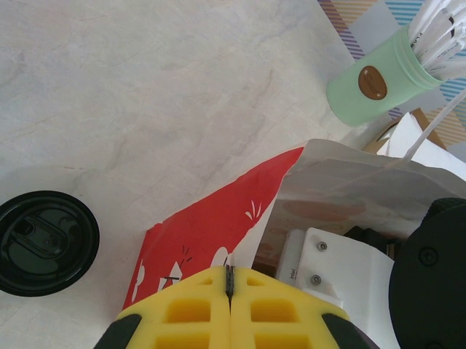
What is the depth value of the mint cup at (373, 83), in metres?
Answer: Roughly 0.456 metres
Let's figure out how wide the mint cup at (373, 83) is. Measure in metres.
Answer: Roughly 0.096 metres
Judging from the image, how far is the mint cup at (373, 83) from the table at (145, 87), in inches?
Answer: Roughly 13.8 inches
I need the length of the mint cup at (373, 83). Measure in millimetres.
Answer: Roughly 152 millimetres
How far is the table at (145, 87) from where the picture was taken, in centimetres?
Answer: Roughly 37.0 centimetres
